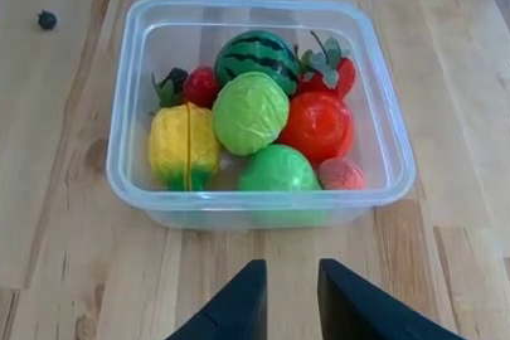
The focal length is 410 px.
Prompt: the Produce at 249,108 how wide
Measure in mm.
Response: Around 48 mm across.

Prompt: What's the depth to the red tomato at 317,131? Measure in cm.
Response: About 27.1 cm from the camera.

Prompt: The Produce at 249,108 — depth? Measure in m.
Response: Close to 0.244 m.

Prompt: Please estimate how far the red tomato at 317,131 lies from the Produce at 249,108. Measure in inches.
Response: 2.1 in

